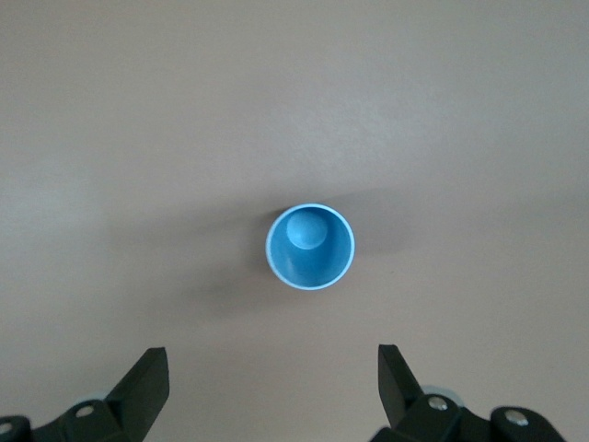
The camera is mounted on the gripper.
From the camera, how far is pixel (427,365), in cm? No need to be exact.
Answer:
Roughly 45 cm
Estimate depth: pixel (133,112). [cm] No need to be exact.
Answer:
Roughly 41 cm
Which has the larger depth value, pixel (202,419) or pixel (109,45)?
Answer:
Pixel (202,419)
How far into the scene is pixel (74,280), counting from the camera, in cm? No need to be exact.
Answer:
Roughly 43 cm
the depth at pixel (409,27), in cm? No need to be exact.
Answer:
Roughly 40 cm
